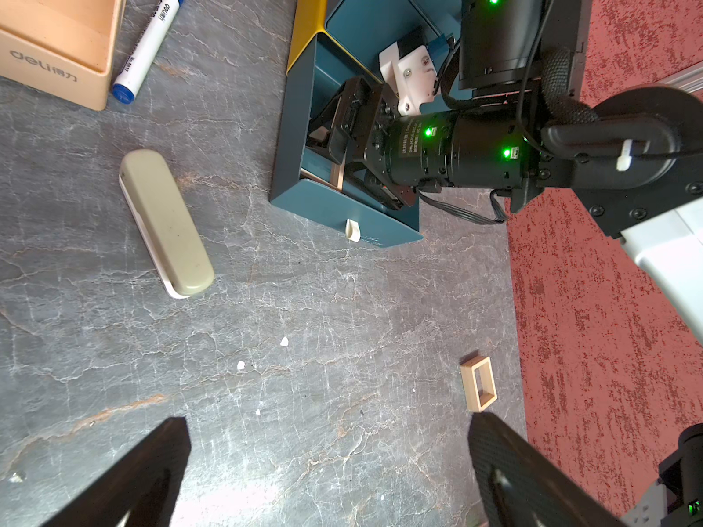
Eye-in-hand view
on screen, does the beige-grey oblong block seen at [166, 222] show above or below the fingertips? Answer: above
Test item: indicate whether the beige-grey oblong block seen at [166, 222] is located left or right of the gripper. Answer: left
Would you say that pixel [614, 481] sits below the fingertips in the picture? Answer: yes
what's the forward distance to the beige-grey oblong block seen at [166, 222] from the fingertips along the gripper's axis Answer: 13.8 centimeters
